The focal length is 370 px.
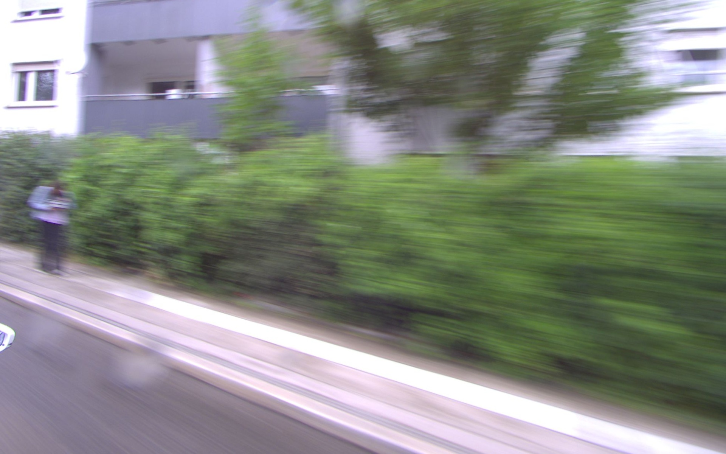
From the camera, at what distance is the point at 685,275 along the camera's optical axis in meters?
3.45

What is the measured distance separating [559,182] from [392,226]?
200 centimetres

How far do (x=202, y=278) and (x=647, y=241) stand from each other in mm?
6651

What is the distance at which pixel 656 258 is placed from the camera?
3.59 metres

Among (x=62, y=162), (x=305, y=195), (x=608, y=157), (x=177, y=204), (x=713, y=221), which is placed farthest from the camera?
(x=62, y=162)

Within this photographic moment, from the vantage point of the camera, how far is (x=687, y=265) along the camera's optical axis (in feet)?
11.7

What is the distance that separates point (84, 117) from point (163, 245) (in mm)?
7374

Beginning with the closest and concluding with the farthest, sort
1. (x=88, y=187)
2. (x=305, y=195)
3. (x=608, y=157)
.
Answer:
(x=608, y=157) < (x=305, y=195) < (x=88, y=187)

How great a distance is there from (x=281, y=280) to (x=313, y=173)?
181 cm

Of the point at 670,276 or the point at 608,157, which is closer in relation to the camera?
the point at 670,276

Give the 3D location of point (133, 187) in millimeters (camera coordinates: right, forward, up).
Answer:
(-4206, 6785, 862)

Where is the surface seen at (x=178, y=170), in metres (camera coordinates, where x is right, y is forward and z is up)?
(-3.13, 6.26, 1.07)

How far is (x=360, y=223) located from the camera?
497cm

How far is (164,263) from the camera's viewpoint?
698 cm

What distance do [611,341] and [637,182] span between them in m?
1.58

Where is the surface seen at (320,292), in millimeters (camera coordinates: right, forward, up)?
(-696, 5854, -833)

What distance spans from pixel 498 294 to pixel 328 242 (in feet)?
8.20

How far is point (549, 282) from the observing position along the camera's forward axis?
3906 mm

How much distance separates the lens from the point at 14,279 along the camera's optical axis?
5930 millimetres

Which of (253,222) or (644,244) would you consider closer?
(644,244)

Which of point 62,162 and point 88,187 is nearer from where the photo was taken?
point 88,187

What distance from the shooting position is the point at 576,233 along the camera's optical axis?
3716 mm

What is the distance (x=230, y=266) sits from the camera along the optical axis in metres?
6.20
